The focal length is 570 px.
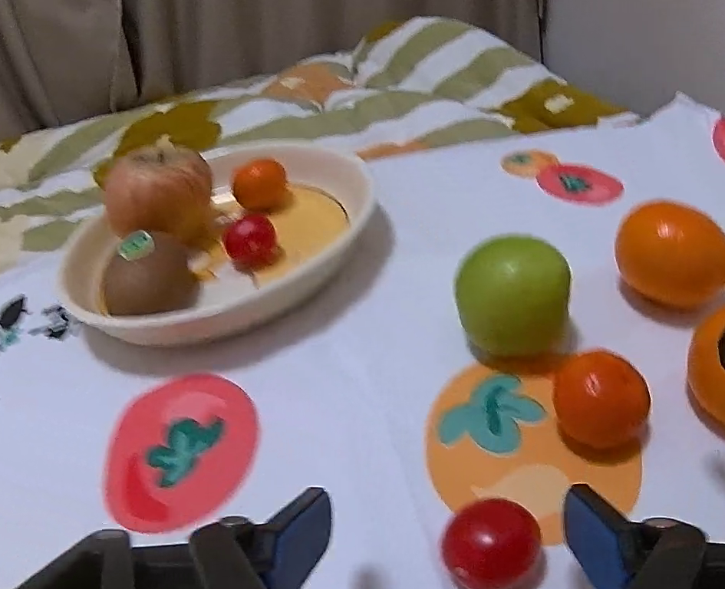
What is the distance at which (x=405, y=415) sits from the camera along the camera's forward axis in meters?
0.23

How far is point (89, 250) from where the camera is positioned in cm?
33.8

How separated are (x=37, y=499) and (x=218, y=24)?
1.27 meters

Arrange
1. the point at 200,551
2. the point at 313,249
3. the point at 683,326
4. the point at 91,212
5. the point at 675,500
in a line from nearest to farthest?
the point at 200,551
the point at 675,500
the point at 683,326
the point at 313,249
the point at 91,212

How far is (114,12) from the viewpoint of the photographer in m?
1.02

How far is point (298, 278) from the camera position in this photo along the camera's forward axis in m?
0.26

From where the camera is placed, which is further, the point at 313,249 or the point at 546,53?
the point at 546,53

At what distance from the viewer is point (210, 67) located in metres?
1.29

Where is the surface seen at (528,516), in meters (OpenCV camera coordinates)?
(0.051, 0.069, 0.164)

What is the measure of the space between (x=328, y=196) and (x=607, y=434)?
9.47 inches

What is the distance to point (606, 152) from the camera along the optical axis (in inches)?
16.04

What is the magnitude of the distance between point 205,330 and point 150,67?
3.808 ft

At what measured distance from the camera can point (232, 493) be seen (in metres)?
0.21

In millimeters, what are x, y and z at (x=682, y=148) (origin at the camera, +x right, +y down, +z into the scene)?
(254, -128, 404)

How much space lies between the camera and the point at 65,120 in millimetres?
1187

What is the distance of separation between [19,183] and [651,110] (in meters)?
1.36

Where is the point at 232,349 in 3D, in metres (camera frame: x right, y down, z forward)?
(-0.064, 0.026, 0.278)

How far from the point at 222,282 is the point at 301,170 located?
0.11 m

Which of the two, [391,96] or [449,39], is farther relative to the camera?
[449,39]

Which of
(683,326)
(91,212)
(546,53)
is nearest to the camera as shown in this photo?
(683,326)

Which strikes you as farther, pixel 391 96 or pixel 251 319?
pixel 391 96

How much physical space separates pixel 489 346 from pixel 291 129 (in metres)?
0.71

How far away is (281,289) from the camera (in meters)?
0.26
